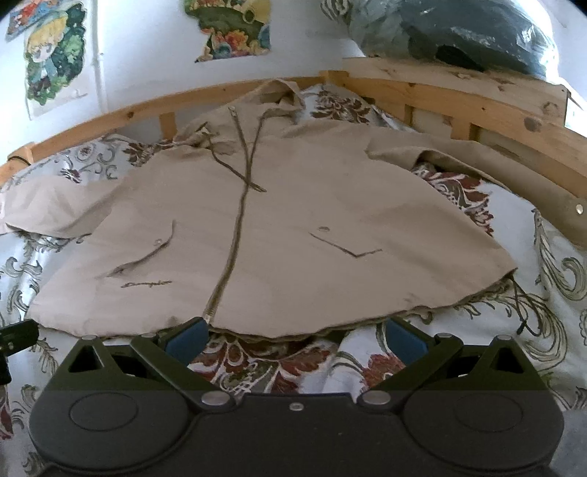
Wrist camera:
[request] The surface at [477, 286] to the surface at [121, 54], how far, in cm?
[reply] 98.2 cm
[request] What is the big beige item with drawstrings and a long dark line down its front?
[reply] a hooded jacket
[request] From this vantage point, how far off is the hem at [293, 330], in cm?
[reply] 22.1 cm
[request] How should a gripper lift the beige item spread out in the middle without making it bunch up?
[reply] Pinch it gently by two opposite edges and lift slowly, keeping the fabric spread out.
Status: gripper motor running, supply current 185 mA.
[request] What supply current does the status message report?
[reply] 185 mA
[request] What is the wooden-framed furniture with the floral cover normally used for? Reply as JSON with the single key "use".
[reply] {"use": "sleeping"}
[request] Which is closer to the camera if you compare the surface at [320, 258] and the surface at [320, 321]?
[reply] The surface at [320, 321]
